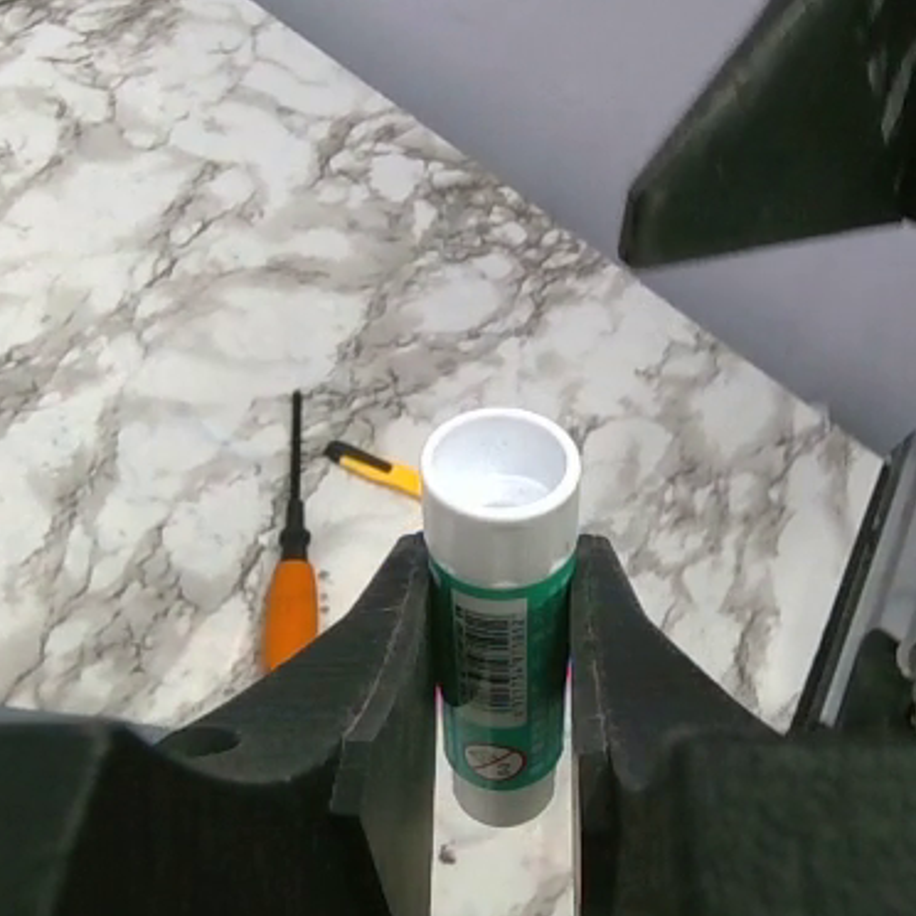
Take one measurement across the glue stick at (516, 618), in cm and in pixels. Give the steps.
True size ≈ 1.5 cm
Edges: (432, 618), (567, 618)
Size in pixels = 567 - 432 = 135 px
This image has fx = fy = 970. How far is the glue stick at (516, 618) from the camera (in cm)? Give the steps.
Distance = focal length * true size / size in pixels = 970 * 1.5 / 135 = 10.8 cm
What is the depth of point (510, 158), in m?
0.791
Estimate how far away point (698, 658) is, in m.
0.592
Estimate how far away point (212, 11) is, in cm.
75.3
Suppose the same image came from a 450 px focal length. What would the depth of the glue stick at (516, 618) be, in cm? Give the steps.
Distance = focal length * true size / size in pixels = 450 * 1.5 / 135 = 5.0 cm
